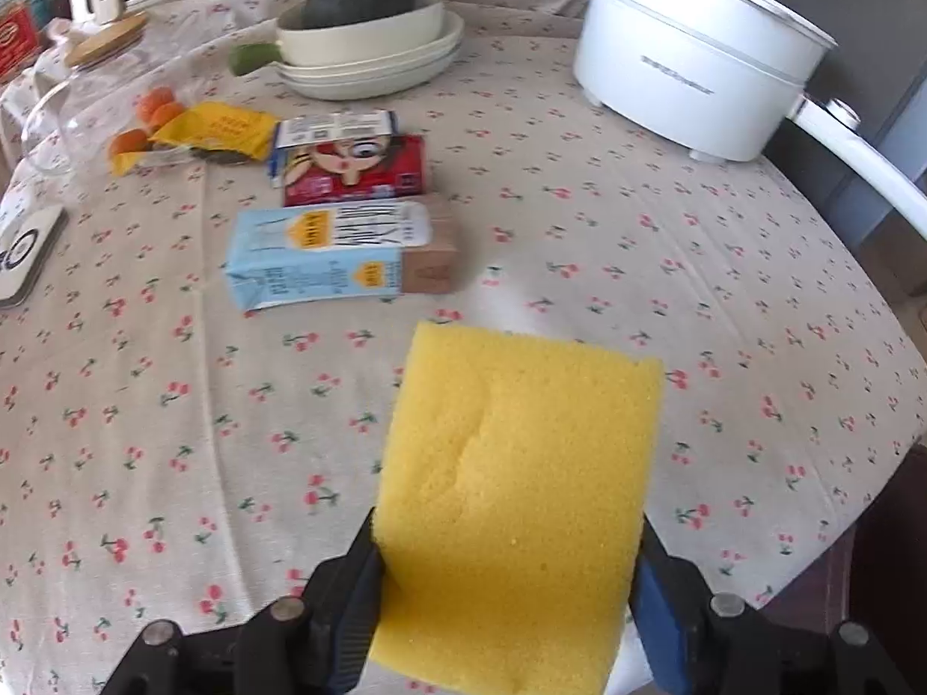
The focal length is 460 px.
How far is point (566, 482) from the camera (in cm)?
9.8
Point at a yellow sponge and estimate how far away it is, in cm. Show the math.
Pixel: (518, 453)
Edges: (378, 496), (638, 538)
Size in the image = √((638 − 378)² + (538 − 496)²) = 263 px
True size ≈ 5.9 cm
Distance from the camera = focal length × true size ÷ size in the image = 460 × 5.9 ÷ 263 = 10.3 cm
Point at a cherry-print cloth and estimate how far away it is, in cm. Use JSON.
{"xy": [173, 453], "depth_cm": 18.3}
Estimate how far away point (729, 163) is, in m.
0.371
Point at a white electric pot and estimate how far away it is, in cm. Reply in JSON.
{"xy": [684, 48], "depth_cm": 26.1}
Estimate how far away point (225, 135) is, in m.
0.266
